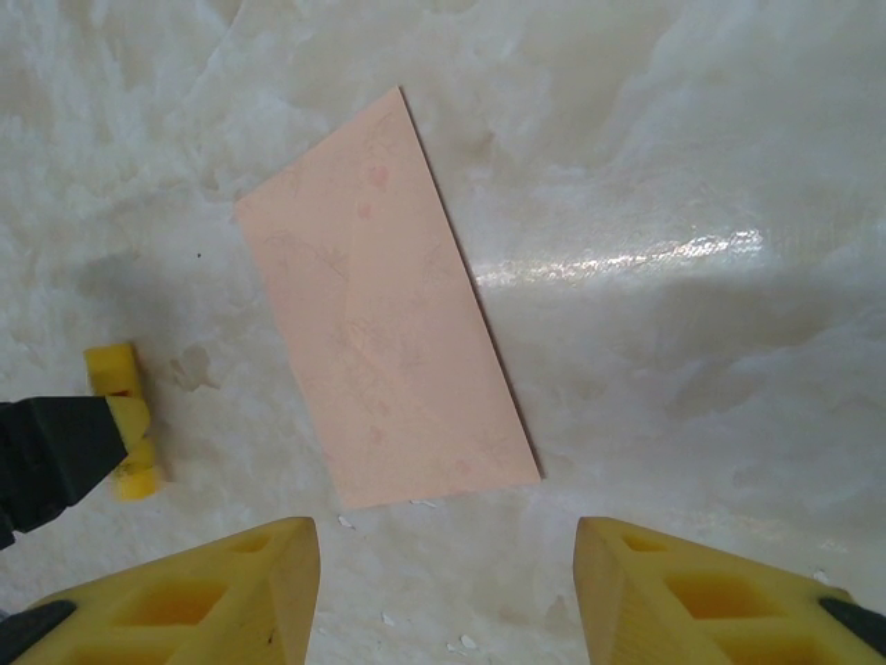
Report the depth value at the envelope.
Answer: about 23.5 cm
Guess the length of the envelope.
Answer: about 16.0 cm
